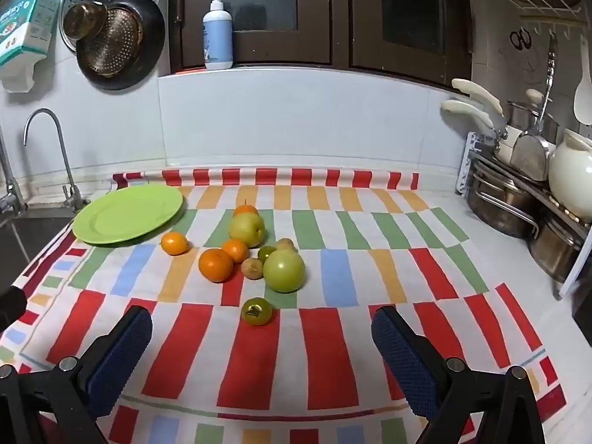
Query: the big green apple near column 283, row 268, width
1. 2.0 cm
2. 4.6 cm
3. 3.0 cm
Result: 2
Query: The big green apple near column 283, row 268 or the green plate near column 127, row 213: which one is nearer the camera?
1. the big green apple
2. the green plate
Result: 1
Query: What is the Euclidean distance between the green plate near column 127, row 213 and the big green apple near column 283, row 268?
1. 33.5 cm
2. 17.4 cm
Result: 1
